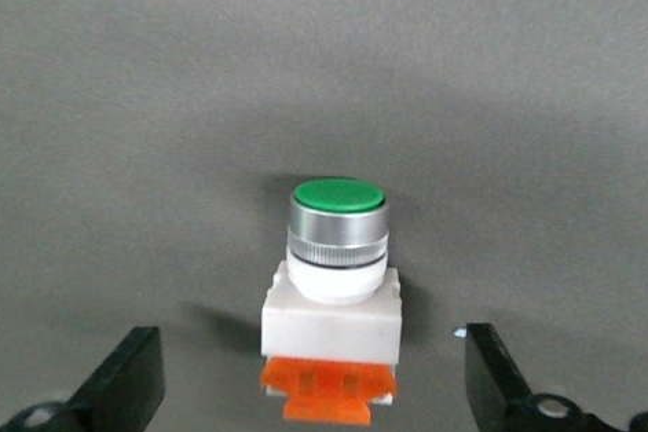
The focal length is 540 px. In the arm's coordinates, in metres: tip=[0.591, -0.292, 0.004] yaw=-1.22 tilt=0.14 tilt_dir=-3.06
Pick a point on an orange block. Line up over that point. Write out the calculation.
Orange block: pixel (328, 391)
Where the gripper would land: (316, 361)
Offset right in the image: about 0.006 m
Offset up in the image: about 0.005 m (as if seen from straight overhead; perspective puts the point's pixel below the landing spot)
Image right, in the arm's axes = (cos(yaw), sin(yaw)) = (cos(-1.22), sin(-1.22)) = (0.344, -0.939)
Image up, in the arm's axes = (-sin(yaw), cos(yaw)) = (0.939, 0.344)
Move = offset right * image right + offset up * image up = 0.006 * (0.344, -0.939) + 0.005 * (0.939, 0.344) = (0.007, -0.004) m
New position = tip + move = (0.591, -0.292) + (0.007, -0.004) = (0.598, -0.296) m
Length of the move = sqrt(0.007^2 + (-0.004)^2) = 0.008 m
Lined up before moving (within 0.02 m)? 0.008 < 0.02, so yes
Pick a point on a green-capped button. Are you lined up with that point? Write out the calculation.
Green-capped button: pixel (337, 194)
Where the gripper would land: (316, 361)
Offset right in the image: about 0.009 m
Offset up in the image: about 0.056 m
Image right, in the arm's axes = (cos(yaw), sin(yaw)) = (cos(-1.22), sin(-1.22)) = (0.344, -0.939)
Image up, in the arm's axes = (-sin(yaw), cos(yaw)) = (0.939, 0.344)
Move = offset right * image right + offset up * image up = 0.009 * (0.344, -0.939) + 0.056 * (0.939, 0.344) = (0.056, 0.011) m
New position = tip + move = (0.591, -0.292) + (0.056, 0.011) = (0.647, -0.281) m
Length of the move = sqrt(0.056^2 + 0.011^2) = 0.057 m
Lined up (within 0.02 m)? 0.057 >= 0.02, so no
